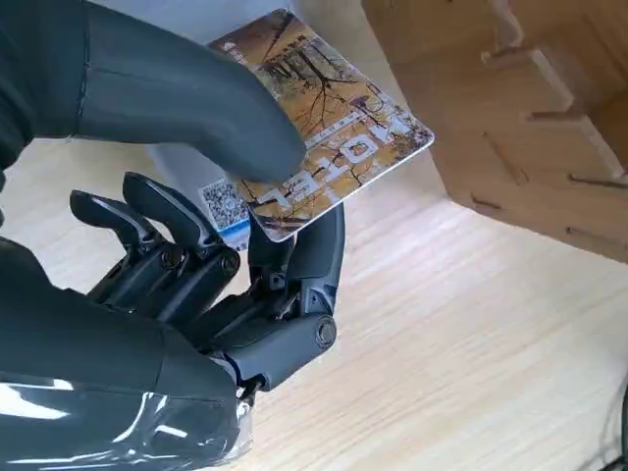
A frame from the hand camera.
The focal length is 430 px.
Operator: Tell me the distance between the camera and pixel x=457, y=206. (in cm)
Robot: 26.0 cm
Operator: So how far away from us is pixel x=584, y=78 in this picture in cm?
Robot: 19.1 cm
Operator: Which one's further back, pixel x=358, y=204 or pixel x=555, y=30?
Robot: Pixel x=358, y=204
Operator: pixel x=471, y=174 vs pixel x=603, y=330, which is further away
Robot: Pixel x=603, y=330
Operator: What's the distance to pixel x=585, y=262 from the camera position in cm?
Robot: 29.9 cm
Operator: Kindly provide the distance between pixel x=457, y=206 and pixel x=358, y=204. (in cm)
Robot: 6.4 cm
